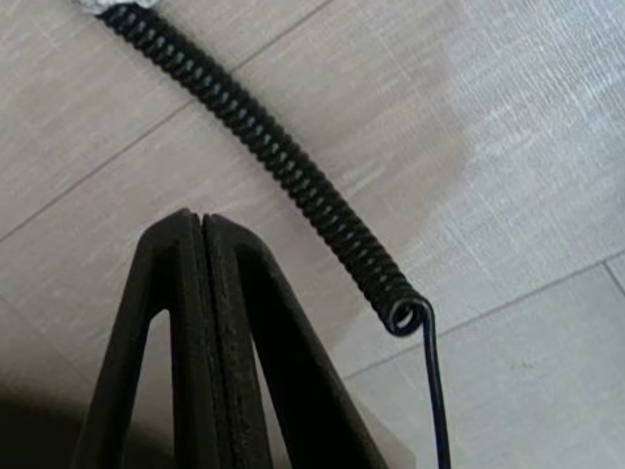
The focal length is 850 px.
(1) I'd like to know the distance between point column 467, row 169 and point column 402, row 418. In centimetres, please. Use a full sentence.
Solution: The distance of point column 467, row 169 from point column 402, row 418 is about 16.6 cm.
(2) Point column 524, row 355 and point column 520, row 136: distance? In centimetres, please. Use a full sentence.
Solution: The segment joining point column 524, row 355 and point column 520, row 136 has a length of 13.3 cm.
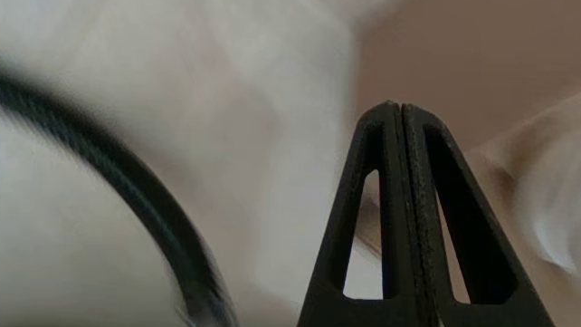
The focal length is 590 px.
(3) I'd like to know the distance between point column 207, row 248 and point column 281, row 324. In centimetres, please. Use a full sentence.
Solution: The distance of point column 207, row 248 from point column 281, row 324 is about 9.4 cm.
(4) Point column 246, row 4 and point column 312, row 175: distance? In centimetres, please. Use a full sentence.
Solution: The segment joining point column 246, row 4 and point column 312, row 175 has a length of 11.4 cm.
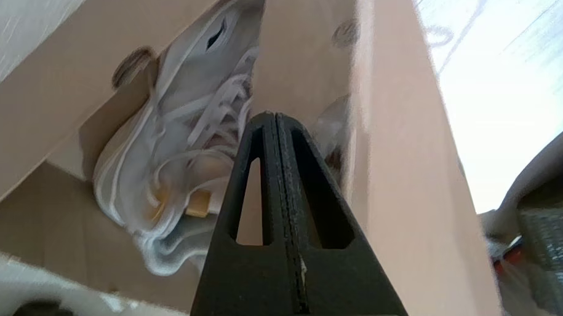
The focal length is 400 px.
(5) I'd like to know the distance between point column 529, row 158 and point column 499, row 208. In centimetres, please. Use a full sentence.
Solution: The distance of point column 529, row 158 from point column 499, row 208 is about 18.1 cm.
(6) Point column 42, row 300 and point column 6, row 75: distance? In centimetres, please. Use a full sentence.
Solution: The segment joining point column 42, row 300 and point column 6, row 75 has a length of 28.0 cm.
